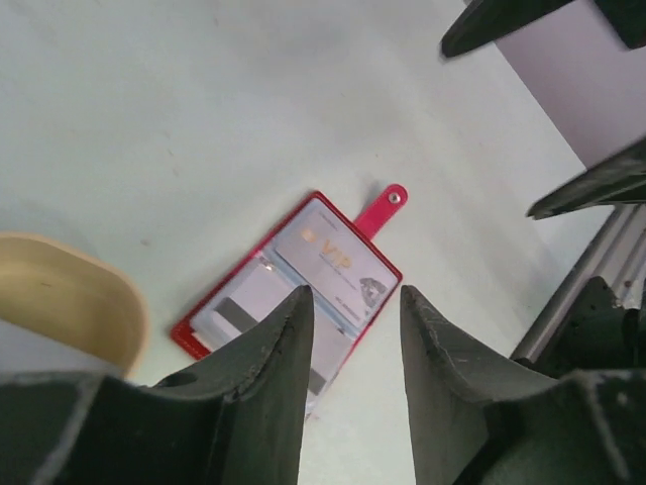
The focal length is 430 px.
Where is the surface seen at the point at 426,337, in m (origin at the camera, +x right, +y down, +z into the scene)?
(0.023, 0.021, 0.095)

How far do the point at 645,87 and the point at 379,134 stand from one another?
39.4 cm

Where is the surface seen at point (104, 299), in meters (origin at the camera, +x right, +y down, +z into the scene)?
(-0.126, 0.033, 0.262)

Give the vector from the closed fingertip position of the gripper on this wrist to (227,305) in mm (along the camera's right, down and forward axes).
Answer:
(-71, 21, 131)

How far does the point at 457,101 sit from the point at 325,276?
0.293 meters

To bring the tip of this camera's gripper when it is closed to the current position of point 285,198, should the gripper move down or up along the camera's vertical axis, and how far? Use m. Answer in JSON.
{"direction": "up", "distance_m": 0.053}

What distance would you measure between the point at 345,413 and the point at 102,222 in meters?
0.205

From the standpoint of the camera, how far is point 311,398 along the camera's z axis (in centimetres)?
28.0

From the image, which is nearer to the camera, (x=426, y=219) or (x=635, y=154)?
(x=635, y=154)

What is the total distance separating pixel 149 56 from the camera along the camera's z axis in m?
0.341

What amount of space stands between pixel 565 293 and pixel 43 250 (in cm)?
46.6

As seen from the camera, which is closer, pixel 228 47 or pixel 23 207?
pixel 23 207

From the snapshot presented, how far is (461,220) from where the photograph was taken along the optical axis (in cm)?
42.3

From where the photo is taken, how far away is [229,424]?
0.056 m

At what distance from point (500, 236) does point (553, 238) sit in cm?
8.9

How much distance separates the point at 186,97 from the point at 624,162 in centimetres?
30.0

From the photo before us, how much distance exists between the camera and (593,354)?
1.254 ft

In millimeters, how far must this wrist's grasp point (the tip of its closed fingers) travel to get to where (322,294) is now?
171

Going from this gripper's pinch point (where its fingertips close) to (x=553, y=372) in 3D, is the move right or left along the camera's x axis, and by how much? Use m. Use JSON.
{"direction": "right", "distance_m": 0.206}

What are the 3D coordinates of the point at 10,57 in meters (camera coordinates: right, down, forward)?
(-0.201, -0.120, 0.298)

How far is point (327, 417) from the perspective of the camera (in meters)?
0.298

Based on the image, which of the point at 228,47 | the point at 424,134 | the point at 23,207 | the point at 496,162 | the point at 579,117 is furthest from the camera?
the point at 579,117

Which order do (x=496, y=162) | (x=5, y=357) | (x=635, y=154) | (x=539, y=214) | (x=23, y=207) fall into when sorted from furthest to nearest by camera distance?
1. (x=496, y=162)
2. (x=23, y=207)
3. (x=5, y=357)
4. (x=539, y=214)
5. (x=635, y=154)

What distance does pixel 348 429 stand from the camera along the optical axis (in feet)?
0.988

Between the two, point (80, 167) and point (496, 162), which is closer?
point (80, 167)

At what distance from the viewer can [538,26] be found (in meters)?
0.578

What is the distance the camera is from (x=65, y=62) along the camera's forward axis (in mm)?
311
